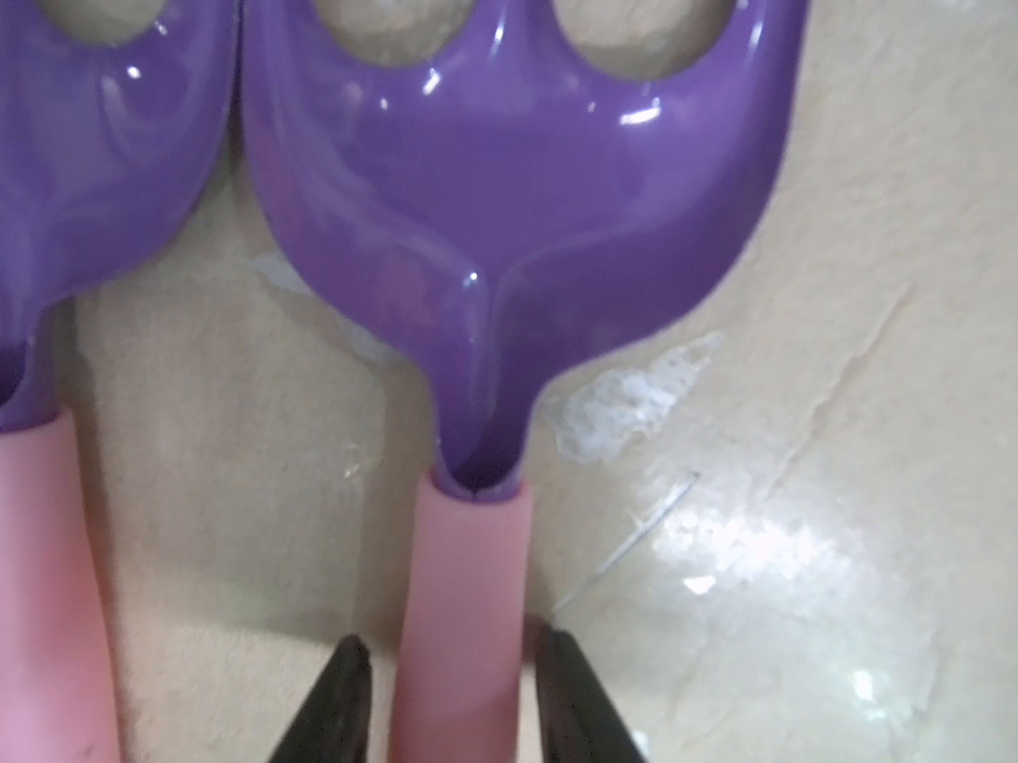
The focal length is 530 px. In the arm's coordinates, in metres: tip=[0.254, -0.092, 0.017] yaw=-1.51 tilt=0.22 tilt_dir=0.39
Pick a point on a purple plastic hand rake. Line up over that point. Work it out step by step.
Purple plastic hand rake: pixel (514, 205)
Going straight down, the gripper lands at: (459, 663)
Gap right in the image ≈ 0.008 m
Gap up in the image ≈ 0.075 m
Image right, in the arm's axes = (cos(yaw), sin(yaw)) = (cos(-1.51), sin(-1.51)) = (0.061, -0.998)
Image up, in the arm's axes = (-sin(yaw), cos(yaw)) = (0.998, 0.061)
Move = gap right · image right + gap up · image up = 0.008 · (0.061, -0.998) + 0.075 · (0.998, 0.061) = (0.075, -0.003) m
Goal = tip + move = (0.254, -0.092) + (0.075, -0.003) = (0.329, -0.095) m
Length of the move = √(0.075² + (-0.003)²) = 0.075 m
Already lined up (within 0.02 m)? 0.075 ≥ 0.02, so no
